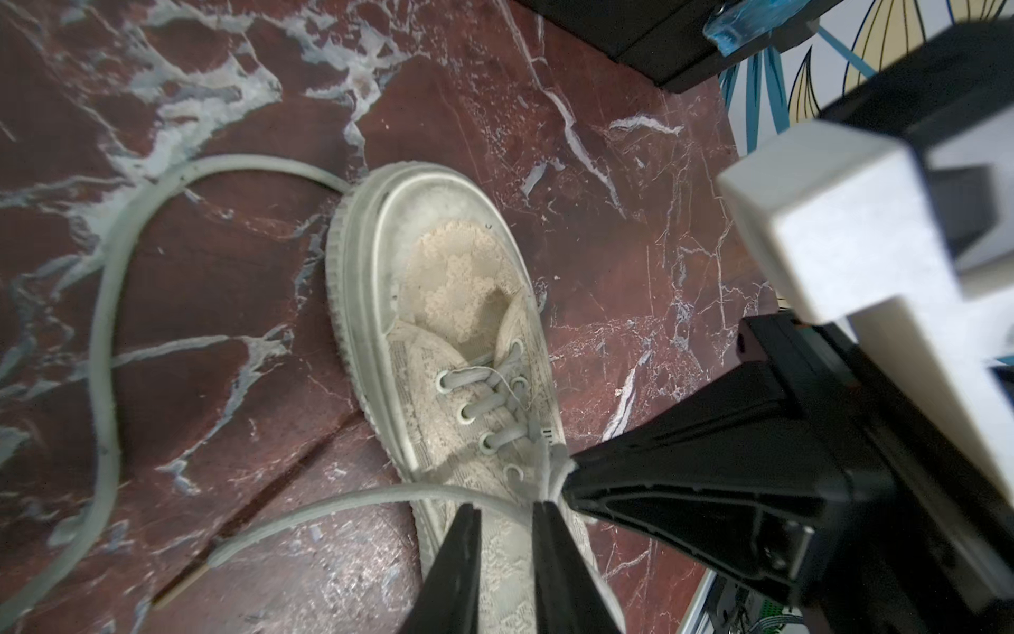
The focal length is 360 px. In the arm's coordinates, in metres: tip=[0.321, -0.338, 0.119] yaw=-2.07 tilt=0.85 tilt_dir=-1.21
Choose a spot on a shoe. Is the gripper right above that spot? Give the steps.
Shoe: at (434, 313)
Spot straight below the gripper: (422, 470)
Offset right in the image ≈ 0.009 m
Offset up in the image ≈ 0.061 m
Image right, in the arm's axes = (cos(yaw), sin(yaw)) = (cos(-2.07), sin(-2.07)) = (-0.479, -0.878)
Image up, in the arm's axes = (-sin(yaw), cos(yaw)) = (0.878, -0.479)
Move = offset right × image right + offset up × image up = 0.009 × (-0.479, -0.878) + 0.061 × (0.878, -0.479) = (0.049, -0.037) m
Target = tip + move = (0.321, -0.338) + (0.049, -0.037) = (0.370, -0.375) m
Length of the move = √(0.049² + (-0.037)²) = 0.061 m
Lined up (within 0.02 m)? 0.061 ≥ 0.02, so no
